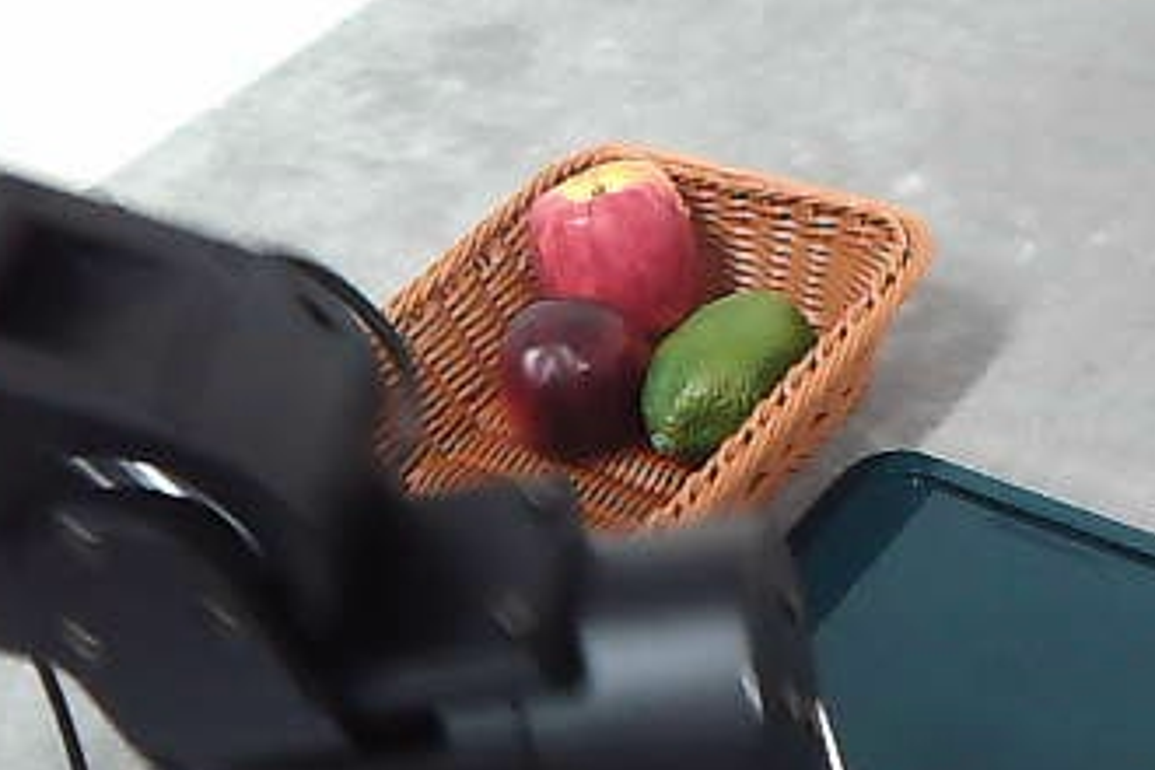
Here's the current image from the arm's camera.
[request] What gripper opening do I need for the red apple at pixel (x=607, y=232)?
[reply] 6.5 centimeters.
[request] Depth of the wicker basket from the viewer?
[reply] 64.1 centimeters.
